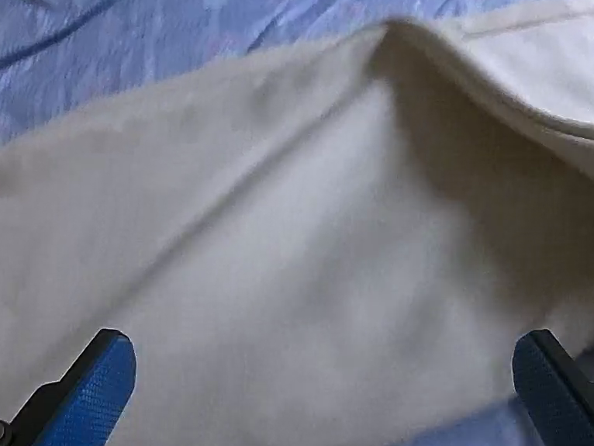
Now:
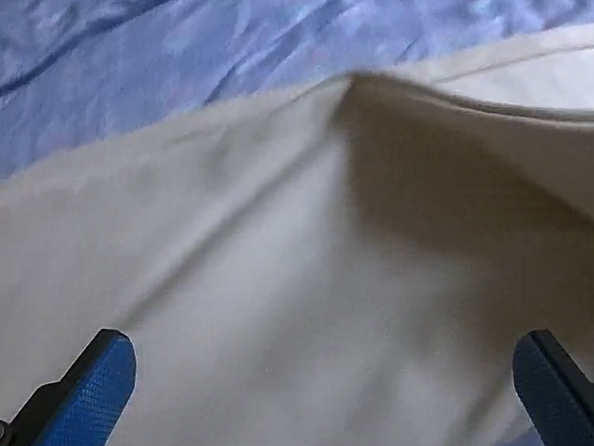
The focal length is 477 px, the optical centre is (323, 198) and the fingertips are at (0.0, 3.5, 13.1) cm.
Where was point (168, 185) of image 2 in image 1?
[212, 123]
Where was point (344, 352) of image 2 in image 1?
[389, 281]
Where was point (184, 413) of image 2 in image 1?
[222, 348]
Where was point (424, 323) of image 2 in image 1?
[465, 255]
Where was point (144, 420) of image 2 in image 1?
[177, 359]
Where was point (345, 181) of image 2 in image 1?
[387, 121]
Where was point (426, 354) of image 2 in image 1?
[468, 285]
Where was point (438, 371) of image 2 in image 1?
[480, 303]
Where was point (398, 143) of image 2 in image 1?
[435, 89]
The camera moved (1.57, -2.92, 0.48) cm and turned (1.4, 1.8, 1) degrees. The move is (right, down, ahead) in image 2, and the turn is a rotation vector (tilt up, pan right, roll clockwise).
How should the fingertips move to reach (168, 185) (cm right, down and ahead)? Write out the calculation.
Same point in image 1: (212, 123)
Lens distortion: small
Without the rotation = (212, 123) rotated by (-1.4, -1.8, -1) degrees = (195, 136)
Shift in y = 136 − 185 = -49 px
Pixels from centre = 136 − 198 = -62 px
Depth = (focal length × move down − pixels from centre × move ahead) ÷ shift = (477 × (-2.92) − (-62) × 0.48) ÷ (-49) = (-1392.84 − (-29.76)) ÷ (-49) = -1363.08 ÷ (-49) = 27.8 cm
Right of the camera ≈ -9.4 cm
Down from the camera ≈ -0.8 cm
Offset = (right, down, depth) − fingertips = (-9.4, -0.8, 27.8) − (0.0, 3.5, 13.1) = (-9.4, -4.3, 14.7) cm
Between the fingers? no
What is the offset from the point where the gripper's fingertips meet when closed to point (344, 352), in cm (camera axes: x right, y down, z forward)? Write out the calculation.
Same point in image 1: (389, 281)
Lens distortion: too large to triangulate
Estimated depth ≈ 22.6 cm
Right of the camera ≈ 1.0 cm
Down from the camera ≈ 7.6 cm
Offset = (right, down, depth) − fingertips = (1.0, 7.6, 22.6) − (0.0, 3.5, 13.1) = (1.0, 4.1, 9.5) cm
Between the fingers? no
